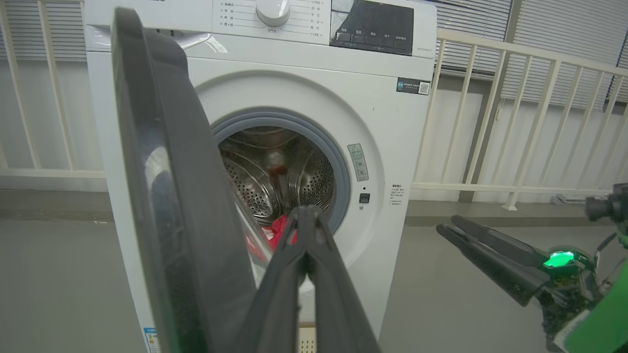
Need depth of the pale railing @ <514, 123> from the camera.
approximately 1399mm
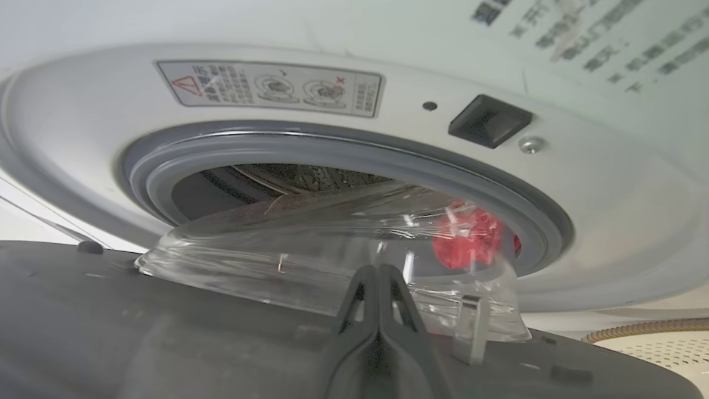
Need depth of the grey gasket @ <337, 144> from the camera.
approximately 162mm
